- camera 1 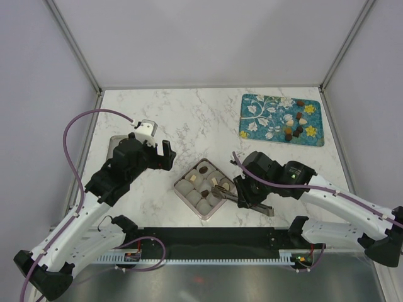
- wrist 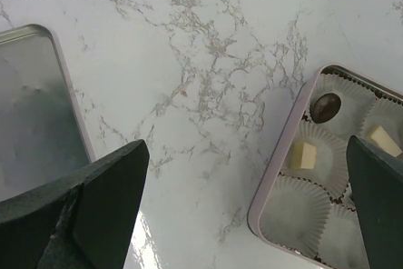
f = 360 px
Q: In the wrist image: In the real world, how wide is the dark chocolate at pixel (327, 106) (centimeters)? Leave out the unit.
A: 2.6
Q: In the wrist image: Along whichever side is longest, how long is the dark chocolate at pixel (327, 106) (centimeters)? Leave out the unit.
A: 3.7
